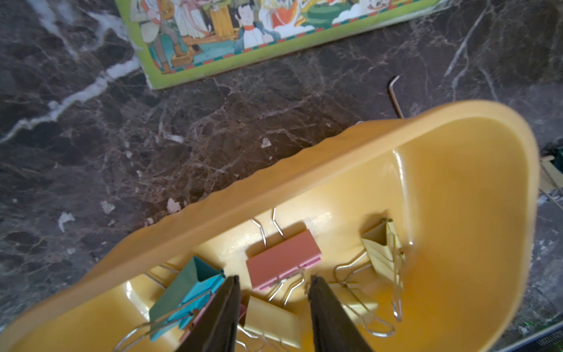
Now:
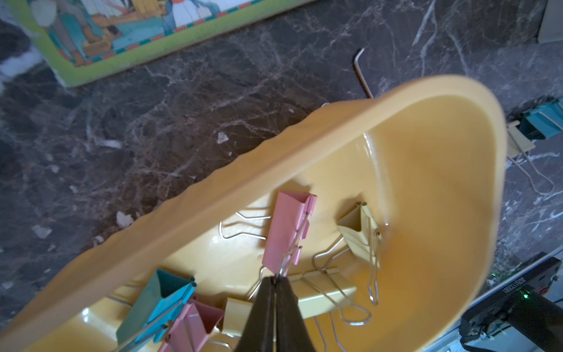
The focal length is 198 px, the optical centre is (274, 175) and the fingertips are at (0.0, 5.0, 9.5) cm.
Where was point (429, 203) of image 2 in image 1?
[457, 223]
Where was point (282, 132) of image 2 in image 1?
[319, 143]
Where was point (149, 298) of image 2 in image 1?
[183, 282]
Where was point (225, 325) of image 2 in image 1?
[247, 321]
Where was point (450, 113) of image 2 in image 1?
[481, 134]
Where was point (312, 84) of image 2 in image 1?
[349, 103]
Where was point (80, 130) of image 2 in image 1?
[154, 124]
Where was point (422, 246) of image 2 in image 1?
[448, 269]
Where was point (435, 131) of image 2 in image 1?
[465, 152]
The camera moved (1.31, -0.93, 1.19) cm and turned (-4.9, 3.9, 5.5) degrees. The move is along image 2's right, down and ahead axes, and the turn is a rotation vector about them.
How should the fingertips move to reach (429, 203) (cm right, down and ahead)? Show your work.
Match in image 1: (457, 223)
Lens distortion: small
Corrected for the turn = (457, 223) rotated by (4.9, -3.9, -5.5) degrees = (434, 187)
Parallax in y = 187 - 203 = -16 px
Pixels from centre = 187 - 175 = 12 px
Depth = (focal length × move down - pixels from centre × move ahead) / parallax = (198 × (-0.93) - 12 × 1.19) / (-16) = (-184.14 - 14.28) / (-16) = -198.42 / (-16) = 12.4 cm
Right of the camera ≈ 9.7 cm
Down from the camera ≈ 1.6 cm
From the fingertips = (right, down, depth) - fingertips = (9.7, 1.6, 12.4) - (0.0, 5.0, 9.5) = (9.7, -3.4, 2.9) cm
Between the fingers? no
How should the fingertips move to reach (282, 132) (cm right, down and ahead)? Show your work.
Match in image 1: (319, 143)
Lens distortion: small
Corrected for the turn = (319, 143) rotated by (4.9, -3.9, -5.5) degrees = (302, 122)
Parallax in x = 302 - 282 = 20 px
Pixels from centre = 302 - 274 = 28 px
Depth = (focal length × move right - pixels from centre × move ahead) / parallax = (198 × 1.31 - 28 × 1.19) / 20 = (259.38 - 33.32) / 20 = 226.06 / 20 = 11.3 cm
Right of the camera ≈ 0.4 cm
Down from the camera ≈ -2.3 cm
From the fingertips = (right, down, depth) - fingertips = (0.4, -2.3, 11.3) - (0.0, 5.0, 9.5) = (0.4, -7.3, 1.8) cm
Between the fingers? no
